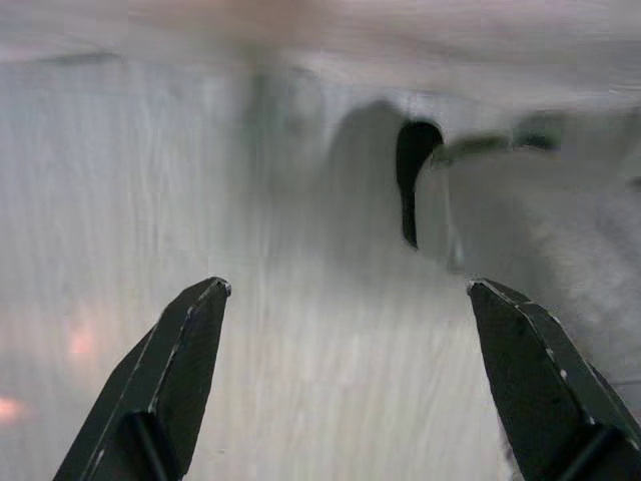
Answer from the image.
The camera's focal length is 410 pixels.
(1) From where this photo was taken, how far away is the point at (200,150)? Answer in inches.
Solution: Around 23 in.
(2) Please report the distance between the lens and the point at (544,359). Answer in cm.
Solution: Roughly 8 cm from the viewpoint.
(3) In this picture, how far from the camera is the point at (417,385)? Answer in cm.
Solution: About 70 cm.
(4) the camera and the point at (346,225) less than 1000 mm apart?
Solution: yep
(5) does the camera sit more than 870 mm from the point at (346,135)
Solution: nope
